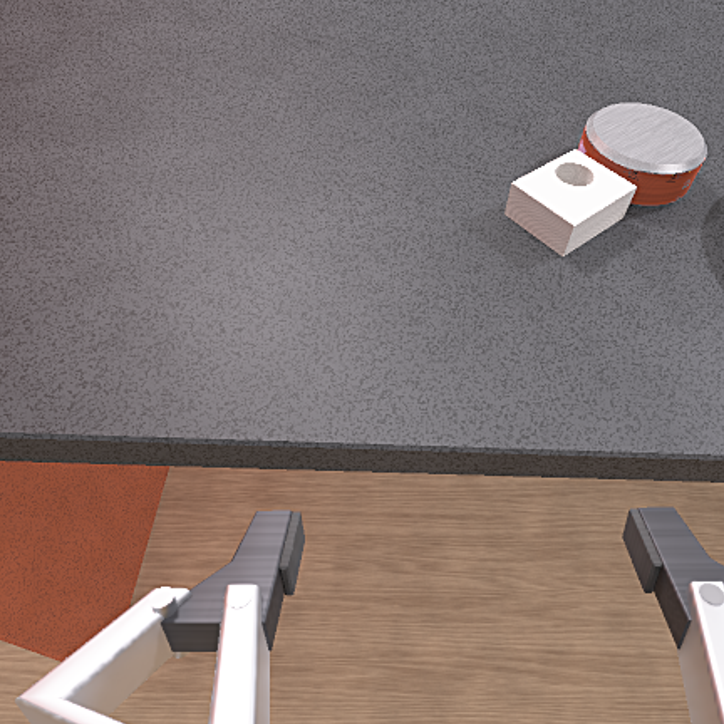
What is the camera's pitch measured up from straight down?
36°
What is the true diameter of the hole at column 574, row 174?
3cm
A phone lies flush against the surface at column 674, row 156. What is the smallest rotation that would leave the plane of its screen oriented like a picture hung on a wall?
88°
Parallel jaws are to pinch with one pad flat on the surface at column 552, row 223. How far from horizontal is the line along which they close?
1°
